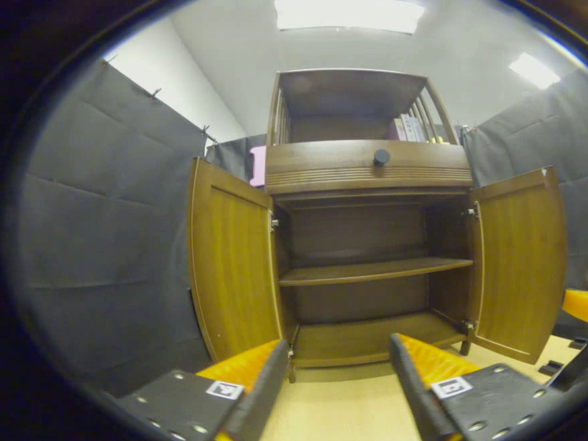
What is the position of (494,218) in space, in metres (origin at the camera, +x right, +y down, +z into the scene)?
(0.511, -0.015, 0.376)

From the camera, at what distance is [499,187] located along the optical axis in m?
0.349

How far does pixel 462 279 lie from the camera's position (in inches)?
19.93

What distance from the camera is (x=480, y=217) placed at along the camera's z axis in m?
0.429

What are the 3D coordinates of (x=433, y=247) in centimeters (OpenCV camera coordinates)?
(54.9, 11.7, 71.9)

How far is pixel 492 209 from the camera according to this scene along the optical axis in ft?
1.246

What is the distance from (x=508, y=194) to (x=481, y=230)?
0.149 metres

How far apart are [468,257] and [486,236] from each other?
109 millimetres

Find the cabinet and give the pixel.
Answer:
(365, 166)

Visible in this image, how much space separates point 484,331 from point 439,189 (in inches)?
19.93

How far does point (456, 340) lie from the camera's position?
1.386ft

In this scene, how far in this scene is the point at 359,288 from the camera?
82.1 cm

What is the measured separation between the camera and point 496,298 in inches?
13.33

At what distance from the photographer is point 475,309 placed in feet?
1.345
